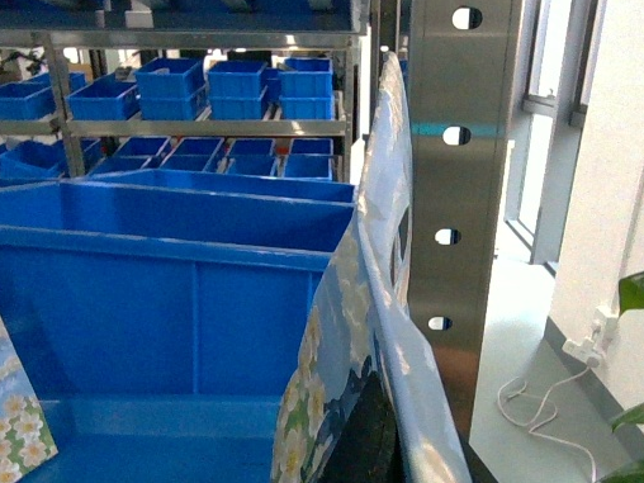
How far off is the steel post at <465, 147> from whoever took this picture? Round it. Reply in plain English.
The distance between the lens and the steel post at <465, 147> is 23 centimetres.

Estimate the true distance between the steel post at <465, 147> and the surface at <219, 379>. Round it. Reply in plain English.
The surface at <219, 379> lies at a distance from the steel post at <465, 147> of about 33 centimetres.

What depth does the camera see the surface at <607, 367> at? Round it. Reply in plain English.
The distance from the camera to the surface at <607, 367> is 162 centimetres.

Which one is deeper in the image, the surface at <488, 118> or the surface at <368, 0>? Reply in plain English.
Between the surface at <368, 0> and the surface at <488, 118>, the object deeper in the scene is the surface at <368, 0>.

What's the camera depth reading for the surface at <296, 275>? Round it. Reply in plain English.
Judging by eye, the surface at <296, 275> is 44 centimetres from the camera.

Which of the surface at <219, 379> or the surface at <637, 170> is the shorter distance from the camera? Reply in plain English.
Comparing the surface at <219, 379> with the surface at <637, 170>, the nearer to the camera is the surface at <219, 379>.

